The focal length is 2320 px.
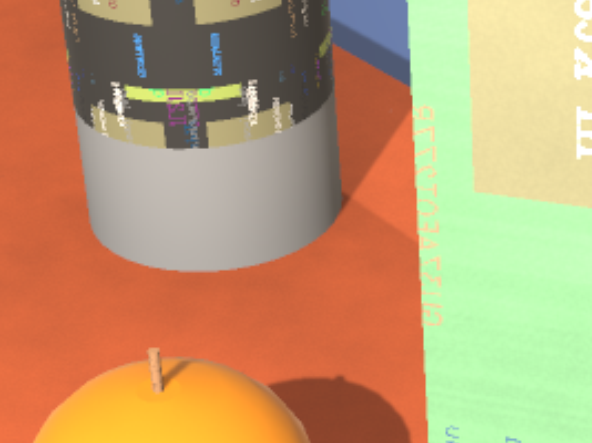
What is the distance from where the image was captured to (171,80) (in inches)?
25.11

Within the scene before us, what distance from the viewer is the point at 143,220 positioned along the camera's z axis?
2.182 feet

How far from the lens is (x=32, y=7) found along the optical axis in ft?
2.739

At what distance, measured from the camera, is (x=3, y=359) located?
24.99 inches

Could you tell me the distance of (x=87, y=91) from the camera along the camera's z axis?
0.657m

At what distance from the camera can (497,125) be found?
0.330 metres
